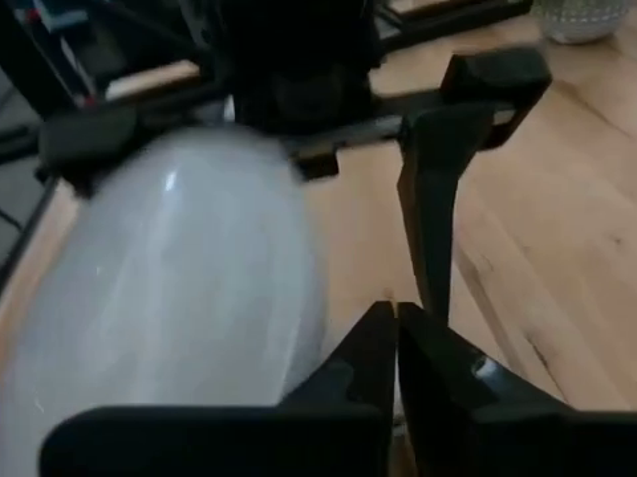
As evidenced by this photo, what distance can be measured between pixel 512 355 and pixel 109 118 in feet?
0.72

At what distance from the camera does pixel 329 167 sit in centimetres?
18.1

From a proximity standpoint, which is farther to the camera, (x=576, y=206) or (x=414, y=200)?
(x=576, y=206)

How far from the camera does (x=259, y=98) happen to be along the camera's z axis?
0.515 feet

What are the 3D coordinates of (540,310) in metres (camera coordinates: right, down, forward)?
(0.130, 0.042, 0.241)

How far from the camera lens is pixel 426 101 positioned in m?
0.16

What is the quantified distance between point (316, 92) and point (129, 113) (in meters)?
0.06

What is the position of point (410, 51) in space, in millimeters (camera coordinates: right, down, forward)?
(115, -234, 527)

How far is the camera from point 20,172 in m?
0.57

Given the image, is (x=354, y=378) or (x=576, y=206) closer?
(x=354, y=378)

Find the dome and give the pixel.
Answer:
(173, 290)

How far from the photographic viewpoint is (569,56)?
0.43 metres

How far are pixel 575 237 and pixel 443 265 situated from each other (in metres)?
0.18

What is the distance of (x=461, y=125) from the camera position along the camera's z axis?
0.474ft

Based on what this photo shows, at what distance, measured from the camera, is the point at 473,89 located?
149 millimetres

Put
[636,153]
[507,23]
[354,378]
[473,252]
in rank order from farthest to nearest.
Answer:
1. [507,23]
2. [636,153]
3. [473,252]
4. [354,378]

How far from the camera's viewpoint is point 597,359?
0.21 meters

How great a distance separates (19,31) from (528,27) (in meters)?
0.57
